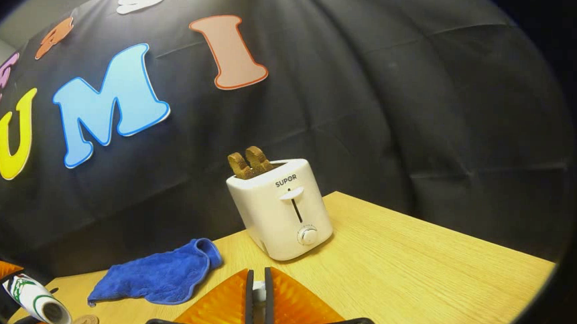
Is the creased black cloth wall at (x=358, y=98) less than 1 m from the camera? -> yes
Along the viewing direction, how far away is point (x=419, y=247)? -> That's 217 mm.
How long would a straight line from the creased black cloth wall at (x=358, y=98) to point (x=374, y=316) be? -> Approximately 528 mm.
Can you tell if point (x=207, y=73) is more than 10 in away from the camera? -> yes
